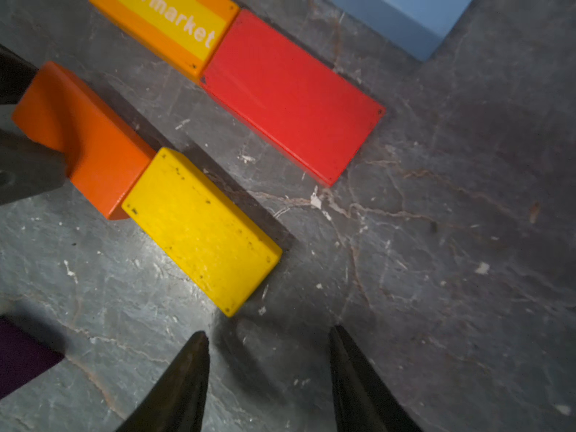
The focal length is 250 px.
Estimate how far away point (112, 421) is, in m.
0.11
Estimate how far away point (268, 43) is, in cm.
8.4
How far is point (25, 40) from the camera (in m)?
0.12
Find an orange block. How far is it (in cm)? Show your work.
Location: (62, 114)
Endpoints: (30, 85), (132, 186)
Size in pixels = sqrt((132 - 30)**2 + (186 - 85)**2) = 144 px
Actual size ~ 5.9 cm
Depth = focal length * actual size / size in pixels = 250 * 5.9 / 144 = 10.2 cm
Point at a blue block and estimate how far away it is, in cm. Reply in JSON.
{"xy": [415, 23], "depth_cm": 7.9}
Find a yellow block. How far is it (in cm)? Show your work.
Location: (223, 251)
Endpoints: (142, 174), (258, 286)
Size in pixels = sqrt((258 - 142)**2 + (286 - 174)**2) = 161 px
Actual size ~ 5.8 cm
Depth = focal length * actual size / size in pixels = 250 * 5.8 / 161 = 9.0 cm
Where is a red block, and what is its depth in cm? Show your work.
Location: (279, 90)
Endpoints: (218, 49), (358, 149)
Size in pixels = sqrt((358 - 218)**2 + (149 - 49)**2) = 172 px
Actual size ~ 5.9 cm
Depth = focal length * actual size / size in pixels = 250 * 5.9 / 172 = 8.6 cm
